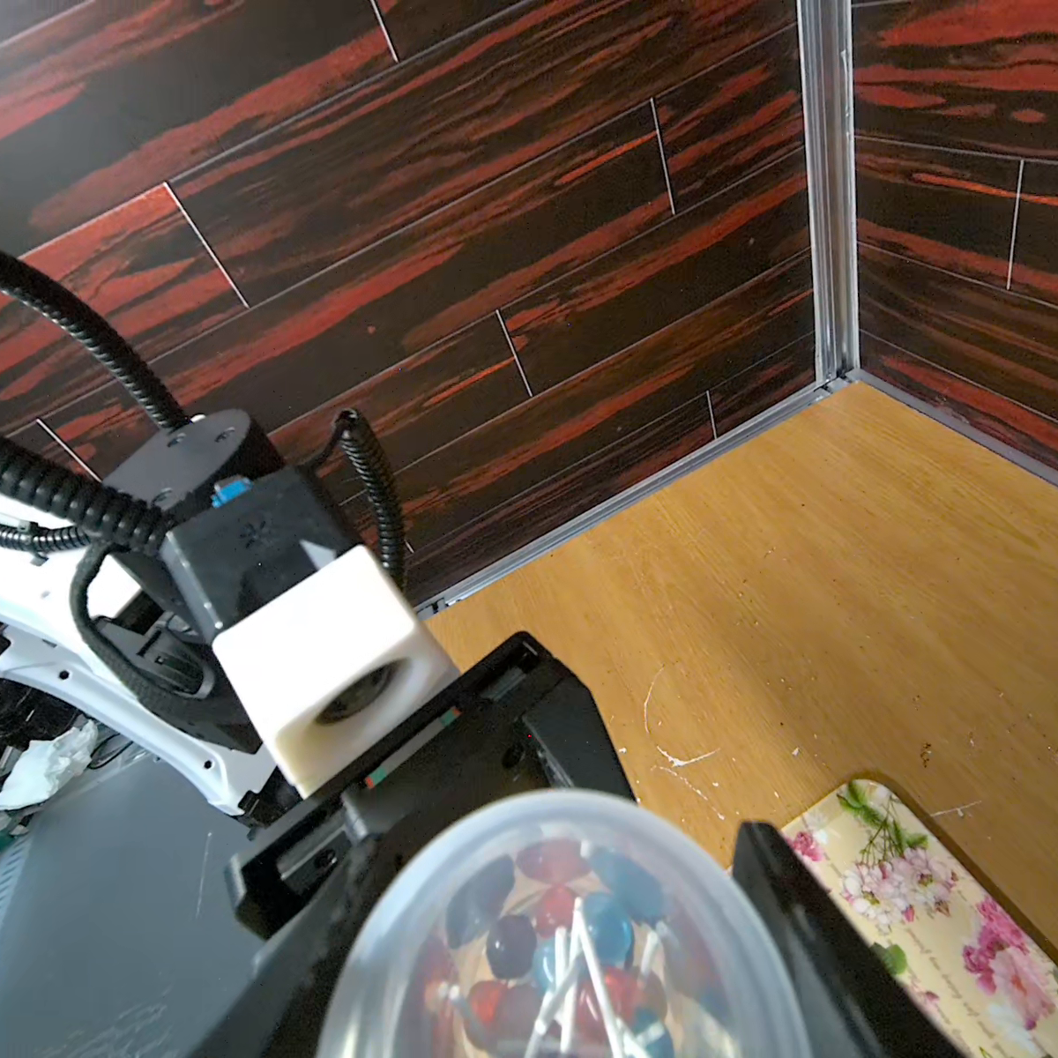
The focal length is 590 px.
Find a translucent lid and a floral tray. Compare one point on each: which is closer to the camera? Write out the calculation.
Translucent lid: pixel (649, 960), depth: about 7.6 cm
Floral tray: pixel (978, 975), depth: about 35.5 cm
Comparison: 7.6 < 35.5
Answer: translucent lid
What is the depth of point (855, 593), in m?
0.567
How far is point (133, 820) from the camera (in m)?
0.691
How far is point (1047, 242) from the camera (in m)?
0.498
